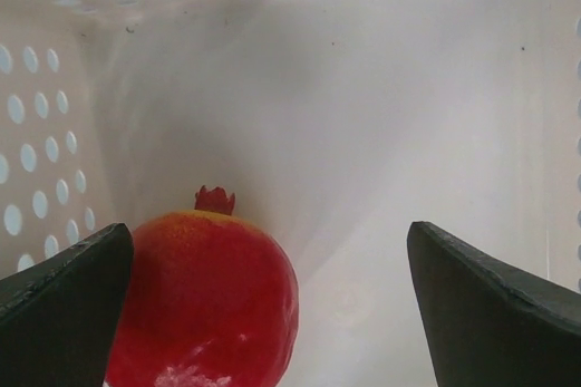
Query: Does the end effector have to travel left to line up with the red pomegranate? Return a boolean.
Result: True
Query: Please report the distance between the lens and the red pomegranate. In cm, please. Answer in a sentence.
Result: Judging by eye, the red pomegranate is 14.5 centimeters from the camera.
